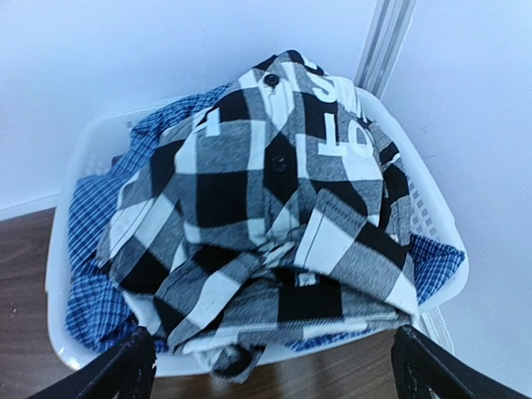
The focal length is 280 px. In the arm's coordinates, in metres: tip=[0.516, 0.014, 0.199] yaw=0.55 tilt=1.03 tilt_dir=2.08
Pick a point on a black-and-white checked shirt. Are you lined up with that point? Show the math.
Black-and-white checked shirt: pixel (259, 233)
Going straight down, the gripper lands at: (267, 358)
Error right in the image ≈ -0.005 m
Error up in the image ≈ 0.085 m
Image right, in the arm's axes = (cos(yaw), sin(yaw)) = (cos(0.55), sin(0.55)) = (0.853, 0.523)
Image up, in the arm's axes = (-sin(yaw), cos(yaw)) = (-0.523, 0.853)
Move = error right × image right + error up × image up = -0.005 × (0.853, 0.523) + 0.085 × (-0.523, 0.853) = (-0.049, 0.070) m
Goal = tip + move = (0.516, 0.014) + (-0.049, 0.070) = (0.467, 0.084) m
Length of the move = √((-0.049)² + 0.070²) = 0.085 m
Lined up (within 0.02 m)? 0.085 ≥ 0.02, so no
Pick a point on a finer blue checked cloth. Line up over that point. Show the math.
Finer blue checked cloth: pixel (98, 320)
Going straight down, the gripper lands at: (267, 358)
Error right in the image ≈ -0.114 m
Error up in the image ≈ 0.013 m
Image right, in the arm's axes = (cos(yaw), sin(yaw)) = (cos(0.55), sin(0.55)) = (0.853, 0.523)
Image up, in the arm's axes = (-sin(yaw), cos(yaw)) = (-0.523, 0.853)
Move = error right × image right + error up × image up = -0.114 × (0.853, 0.523) + 0.013 × (-0.523, 0.853) = (-0.104, -0.049) m
Goal = tip + move = (0.516, 0.014) + (-0.104, -0.049) = (0.412, -0.035) m
Length of the move = √((-0.104)² + (-0.049)²) = 0.115 m
Lined up before the move (within 0.02 m)? 0.115 ≥ 0.02, so no
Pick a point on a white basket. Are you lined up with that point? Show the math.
White basket: pixel (104, 139)
Going straight down, the gripper lands at: (267, 358)
Error right in the image ≈ -0.178 m
Error up in the image ≈ 0.199 m
Image right, in the arm's axes = (cos(yaw), sin(yaw)) = (cos(0.55), sin(0.55)) = (0.853, 0.523)
Image up, in the arm's axes = (-sin(yaw), cos(yaw)) = (-0.523, 0.853)
Move = error right × image right + error up × image up = -0.178 × (0.853, 0.523) + 0.199 × (-0.523, 0.853) = (-0.256, 0.077) m
Goal = tip + move = (0.516, 0.014) + (-0.256, 0.077) = (0.260, 0.091) m
Length of the move = √((-0.256)² + 0.077²) = 0.267 m
Lined up (within 0.02 m)? 0.267 ≥ 0.02, so no
